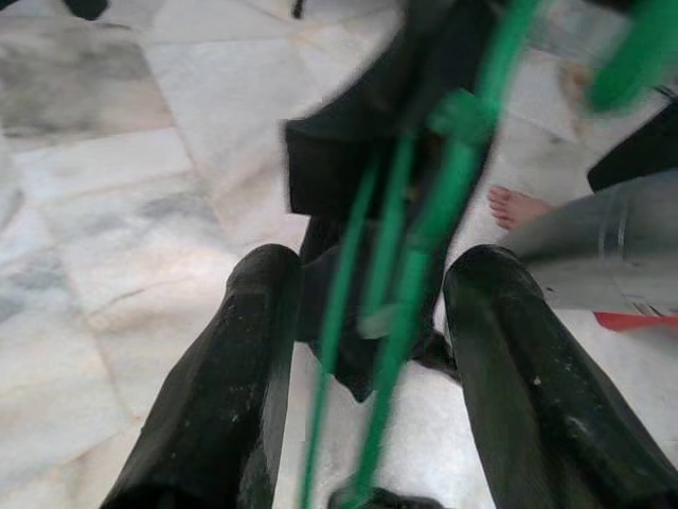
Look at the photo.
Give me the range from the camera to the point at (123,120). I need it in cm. 85.2
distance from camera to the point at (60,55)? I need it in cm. 88.4
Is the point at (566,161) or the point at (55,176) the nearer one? point at (55,176)
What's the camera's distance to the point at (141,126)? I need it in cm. 85.2
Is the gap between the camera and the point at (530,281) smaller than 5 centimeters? nope
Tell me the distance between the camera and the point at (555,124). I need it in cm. 102.8
